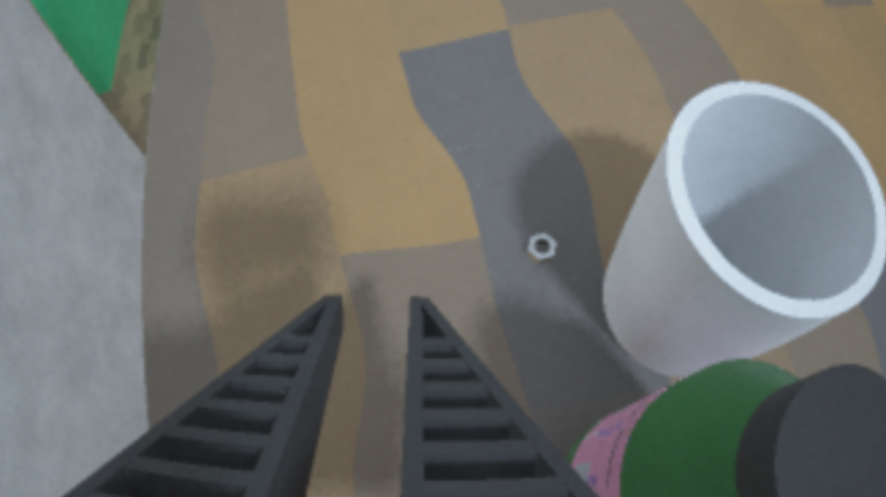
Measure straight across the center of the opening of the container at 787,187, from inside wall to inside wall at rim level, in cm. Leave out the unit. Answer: 6.1
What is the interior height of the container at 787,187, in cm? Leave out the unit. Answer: 8.2
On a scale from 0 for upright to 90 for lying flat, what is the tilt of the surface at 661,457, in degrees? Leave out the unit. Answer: 27
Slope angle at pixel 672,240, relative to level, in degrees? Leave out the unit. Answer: 90
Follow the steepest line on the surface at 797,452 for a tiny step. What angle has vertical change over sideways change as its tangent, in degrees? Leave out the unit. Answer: 0
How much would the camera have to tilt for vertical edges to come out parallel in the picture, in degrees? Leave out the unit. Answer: 66
